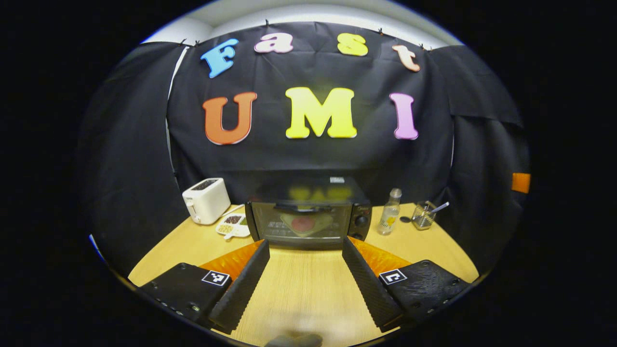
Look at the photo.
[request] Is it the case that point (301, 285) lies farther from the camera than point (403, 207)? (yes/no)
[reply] No.
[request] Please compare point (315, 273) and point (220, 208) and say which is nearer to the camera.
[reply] Point (315, 273) and point (220, 208) differ in depth, and the closer of them is point (315, 273).
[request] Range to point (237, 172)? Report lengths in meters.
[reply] Point (237, 172) sits 0.676 metres from the camera.
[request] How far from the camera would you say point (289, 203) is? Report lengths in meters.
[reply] Point (289, 203) is at a depth of 0.343 metres.
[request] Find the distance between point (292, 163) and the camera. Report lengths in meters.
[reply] Seen from the camera, point (292, 163) lies at a depth of 0.680 metres.
